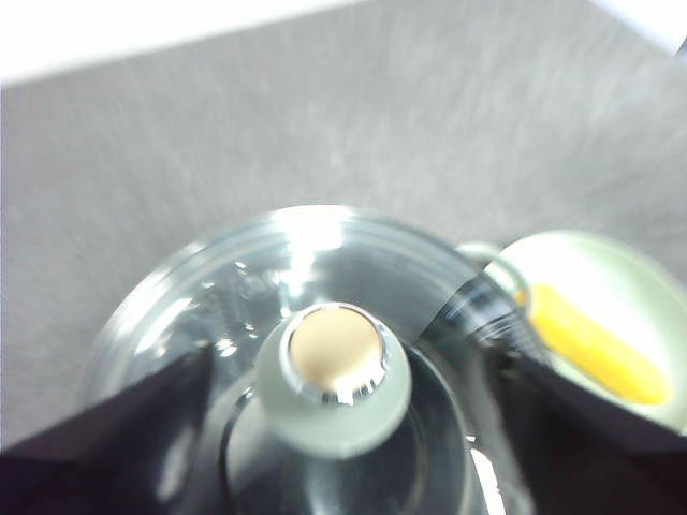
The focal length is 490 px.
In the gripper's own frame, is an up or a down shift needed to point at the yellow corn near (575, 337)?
down

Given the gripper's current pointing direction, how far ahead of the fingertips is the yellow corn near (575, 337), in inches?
9.5in

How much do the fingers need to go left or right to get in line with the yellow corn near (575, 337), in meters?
0.186m right

